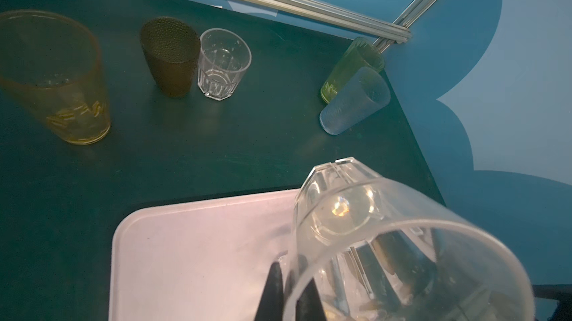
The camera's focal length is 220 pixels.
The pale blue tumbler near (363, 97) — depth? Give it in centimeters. 41.0 cm
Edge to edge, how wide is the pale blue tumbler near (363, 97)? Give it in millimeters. 72 mm
